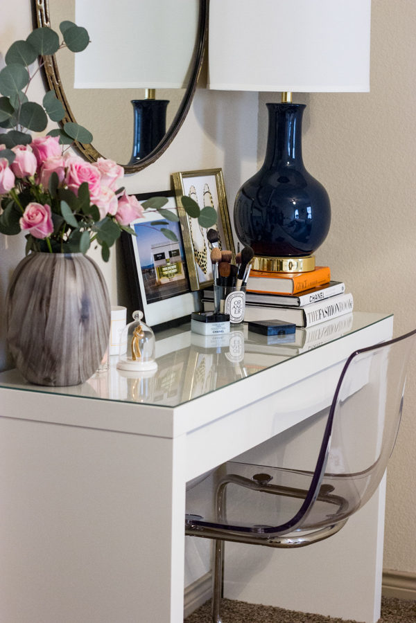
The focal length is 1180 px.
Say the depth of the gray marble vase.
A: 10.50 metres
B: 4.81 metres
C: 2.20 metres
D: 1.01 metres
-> C: 2.20 metres
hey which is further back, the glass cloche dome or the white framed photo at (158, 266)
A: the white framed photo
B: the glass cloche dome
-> A: the white framed photo
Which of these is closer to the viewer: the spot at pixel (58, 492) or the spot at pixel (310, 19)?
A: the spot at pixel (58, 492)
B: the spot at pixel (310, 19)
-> A: the spot at pixel (58, 492)
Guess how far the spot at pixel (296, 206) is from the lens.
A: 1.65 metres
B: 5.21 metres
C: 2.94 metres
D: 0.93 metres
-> C: 2.94 metres
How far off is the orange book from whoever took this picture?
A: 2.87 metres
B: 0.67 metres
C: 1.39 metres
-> A: 2.87 metres
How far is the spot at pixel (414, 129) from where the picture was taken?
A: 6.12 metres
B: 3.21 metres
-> B: 3.21 metres
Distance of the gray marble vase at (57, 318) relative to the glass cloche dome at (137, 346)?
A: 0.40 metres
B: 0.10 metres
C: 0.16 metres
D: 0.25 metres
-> D: 0.25 metres
